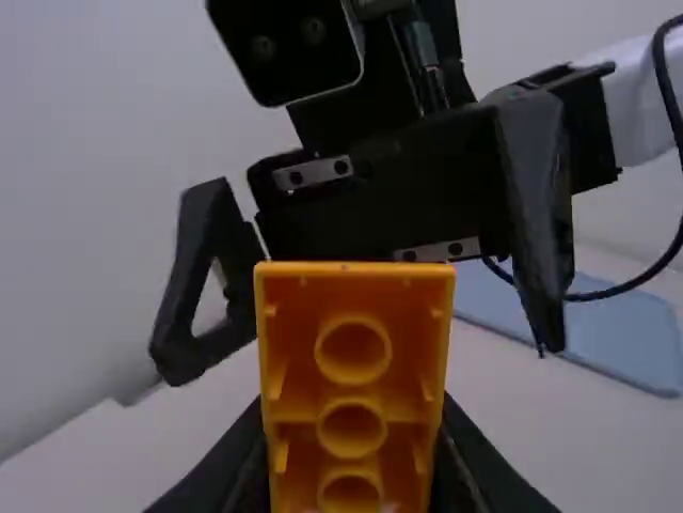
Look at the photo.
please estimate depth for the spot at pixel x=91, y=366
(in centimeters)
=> 43.7
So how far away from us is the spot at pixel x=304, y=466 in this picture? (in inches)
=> 3.0
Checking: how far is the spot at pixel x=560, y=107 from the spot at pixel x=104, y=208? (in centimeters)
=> 41.1
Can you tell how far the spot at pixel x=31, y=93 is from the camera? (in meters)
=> 0.325
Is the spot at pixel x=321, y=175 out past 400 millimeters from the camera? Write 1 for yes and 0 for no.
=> 0
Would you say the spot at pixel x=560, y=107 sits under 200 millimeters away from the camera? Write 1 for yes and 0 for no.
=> 1
